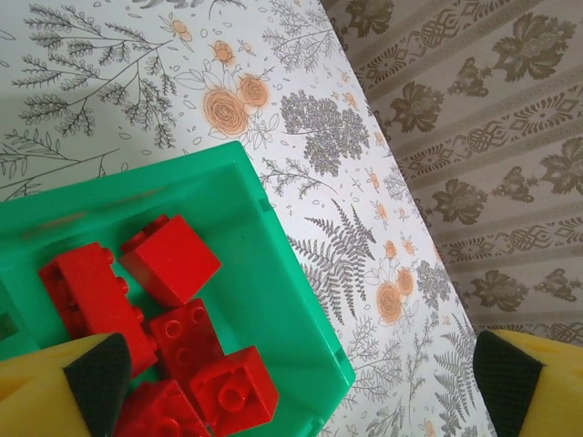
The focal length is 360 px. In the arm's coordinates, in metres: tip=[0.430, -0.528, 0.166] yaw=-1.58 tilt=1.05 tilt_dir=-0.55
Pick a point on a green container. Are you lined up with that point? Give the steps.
Green container: at (261, 304)
Going straight down, the gripper lands at: (153, 356)
Offset right in the picture ≈ 0.051 m
Offset up in the picture ≈ 0.027 m
Picture right, in the arm's axes = (cos(yaw), sin(yaw)) = (cos(-1.58), sin(-1.58)) = (-0.009, -1.000)
Picture up, in the arm's axes = (-sin(yaw), cos(yaw)) = (1.000, -0.009)
Move = offset right × picture right + offset up × picture up = 0.051 × (-0.009, -1.000) + 0.027 × (1.000, -0.009) = (0.027, -0.051) m
Goal = tip + move = (0.430, -0.528) + (0.027, -0.051) = (0.457, -0.579) m
Distance to move = √(0.027² + (-0.051)²) = 0.058 m
Lined up (within 0.02 m)? 0.058 ≥ 0.02, so no
